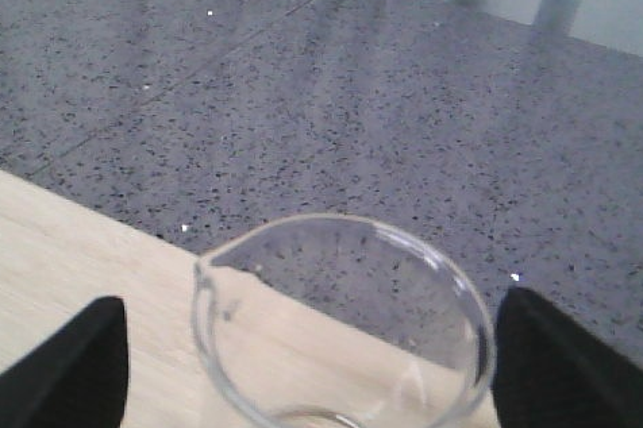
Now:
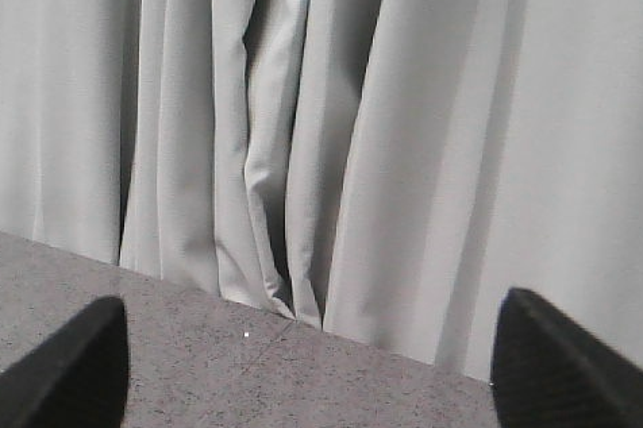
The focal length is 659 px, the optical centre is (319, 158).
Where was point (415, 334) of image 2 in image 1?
out of view
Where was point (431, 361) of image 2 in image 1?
[531, 20]
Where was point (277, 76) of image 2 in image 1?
out of view
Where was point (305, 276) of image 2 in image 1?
out of view
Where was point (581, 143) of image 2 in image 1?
out of view
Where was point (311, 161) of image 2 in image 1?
out of view
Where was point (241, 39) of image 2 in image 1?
out of view
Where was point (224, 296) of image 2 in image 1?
out of view
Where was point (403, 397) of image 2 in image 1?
[493, 51]
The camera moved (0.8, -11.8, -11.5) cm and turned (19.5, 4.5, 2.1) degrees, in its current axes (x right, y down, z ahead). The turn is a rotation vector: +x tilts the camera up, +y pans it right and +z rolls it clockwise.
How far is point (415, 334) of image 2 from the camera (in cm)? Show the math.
In image 1: out of view, so can't triangulate
Estimated depth: about 60.5 cm
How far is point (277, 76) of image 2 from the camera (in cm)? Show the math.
In image 1: out of view, so can't triangulate
Estimated depth: about 56.2 cm
